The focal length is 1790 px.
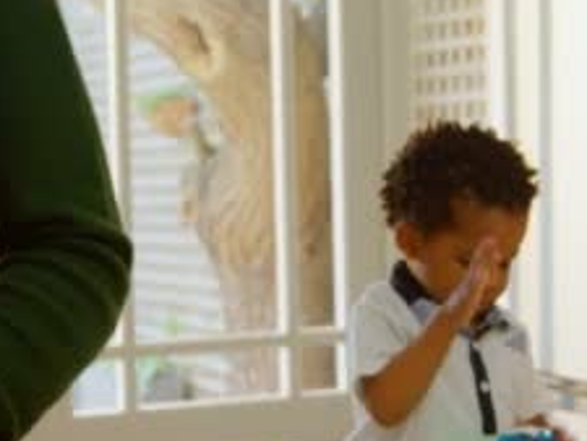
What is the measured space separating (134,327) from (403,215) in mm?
1343

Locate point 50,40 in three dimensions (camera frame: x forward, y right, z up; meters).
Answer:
(1.02, -0.14, 0.10)

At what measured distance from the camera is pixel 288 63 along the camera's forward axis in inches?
147

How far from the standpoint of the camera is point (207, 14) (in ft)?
12.1

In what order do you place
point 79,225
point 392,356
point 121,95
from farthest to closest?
1. point 121,95
2. point 392,356
3. point 79,225

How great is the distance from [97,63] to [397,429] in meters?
1.55

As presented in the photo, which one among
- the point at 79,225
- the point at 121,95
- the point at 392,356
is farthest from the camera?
the point at 121,95

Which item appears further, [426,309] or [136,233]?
[136,233]

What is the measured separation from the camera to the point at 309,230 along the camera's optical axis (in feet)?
12.4

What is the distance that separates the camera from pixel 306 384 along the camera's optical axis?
375 centimetres

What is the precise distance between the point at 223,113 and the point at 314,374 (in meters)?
0.58

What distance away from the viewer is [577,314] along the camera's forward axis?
371 centimetres

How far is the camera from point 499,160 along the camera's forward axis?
2.34 m

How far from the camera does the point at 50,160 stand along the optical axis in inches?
39.3

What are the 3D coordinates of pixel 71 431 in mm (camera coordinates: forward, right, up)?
(3528, -434, -415)

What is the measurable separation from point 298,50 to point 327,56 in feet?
0.21

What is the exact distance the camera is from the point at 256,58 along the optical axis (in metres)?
3.73

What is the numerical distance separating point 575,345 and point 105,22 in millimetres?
1174

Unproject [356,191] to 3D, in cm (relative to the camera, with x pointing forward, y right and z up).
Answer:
(375, 13, 6)

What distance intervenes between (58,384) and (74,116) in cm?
15

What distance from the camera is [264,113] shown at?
3.74 m

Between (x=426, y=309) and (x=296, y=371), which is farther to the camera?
(x=296, y=371)

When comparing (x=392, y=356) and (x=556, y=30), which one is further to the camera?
(x=556, y=30)
